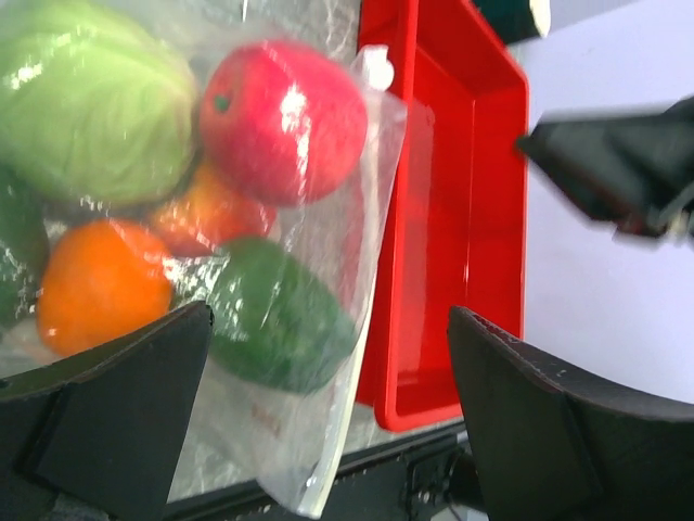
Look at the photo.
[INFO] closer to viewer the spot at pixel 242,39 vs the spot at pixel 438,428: the spot at pixel 242,39
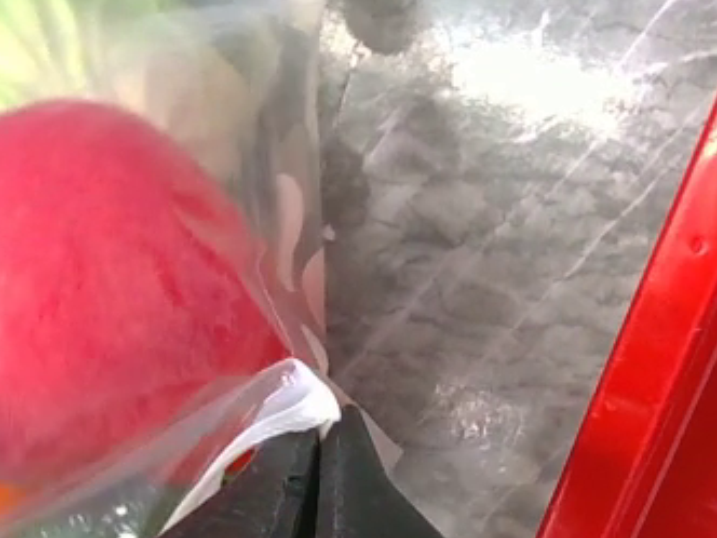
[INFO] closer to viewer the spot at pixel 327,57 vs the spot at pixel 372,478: the spot at pixel 372,478
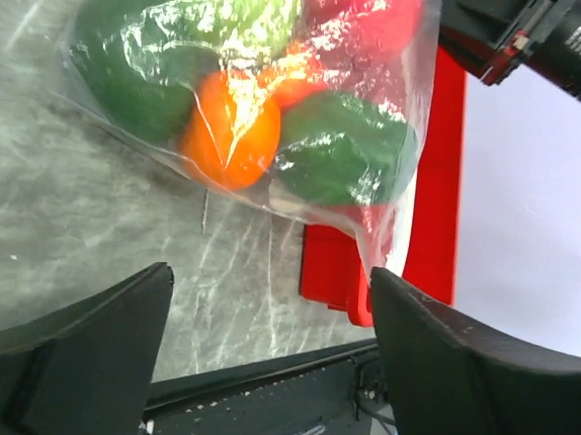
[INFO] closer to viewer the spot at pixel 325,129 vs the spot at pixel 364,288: the spot at pixel 325,129
